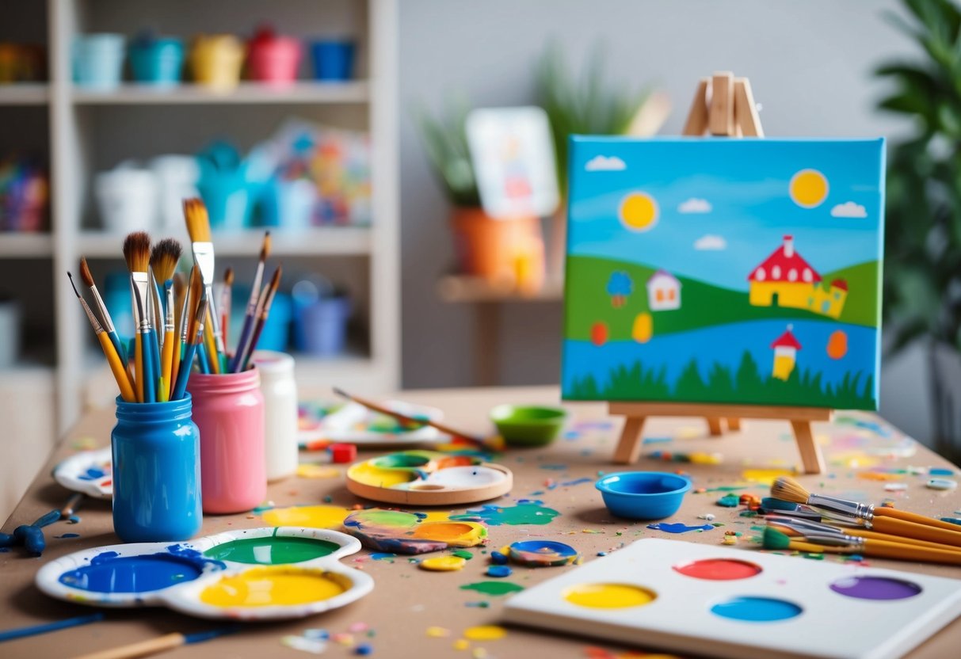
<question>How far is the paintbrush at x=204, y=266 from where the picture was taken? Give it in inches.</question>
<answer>51.1 inches</answer>
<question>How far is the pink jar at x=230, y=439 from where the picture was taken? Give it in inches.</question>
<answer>52.5 inches</answer>
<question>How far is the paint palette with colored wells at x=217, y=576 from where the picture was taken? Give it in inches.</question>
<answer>45.7 inches</answer>
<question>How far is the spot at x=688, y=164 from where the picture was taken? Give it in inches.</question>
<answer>60.6 inches</answer>
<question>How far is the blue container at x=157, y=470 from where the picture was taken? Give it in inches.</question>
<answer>49.1 inches</answer>
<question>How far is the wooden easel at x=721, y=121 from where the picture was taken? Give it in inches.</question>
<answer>61.6 inches</answer>
